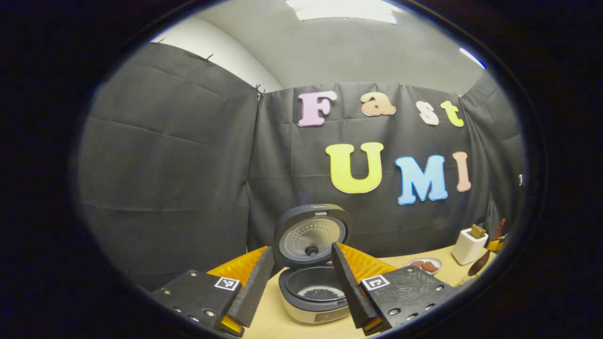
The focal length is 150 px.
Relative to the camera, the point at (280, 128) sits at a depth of 1.029 metres.
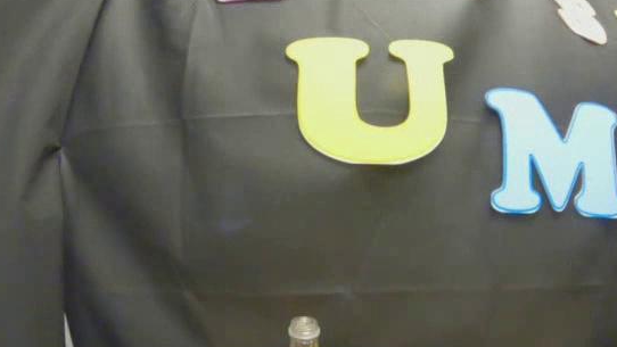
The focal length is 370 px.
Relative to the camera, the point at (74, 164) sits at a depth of 0.729 metres.
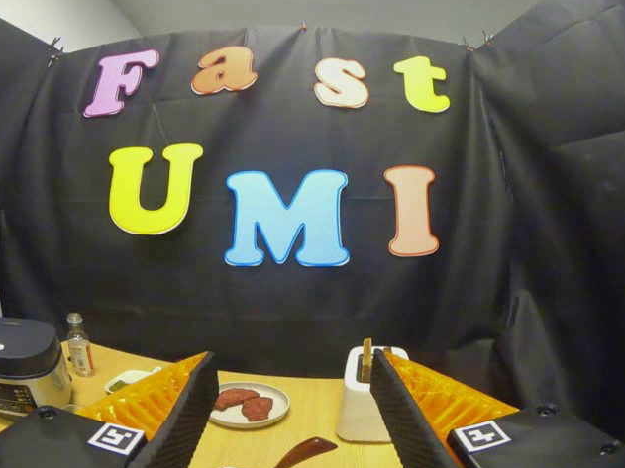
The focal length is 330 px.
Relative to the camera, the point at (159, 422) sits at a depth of 0.077 metres.
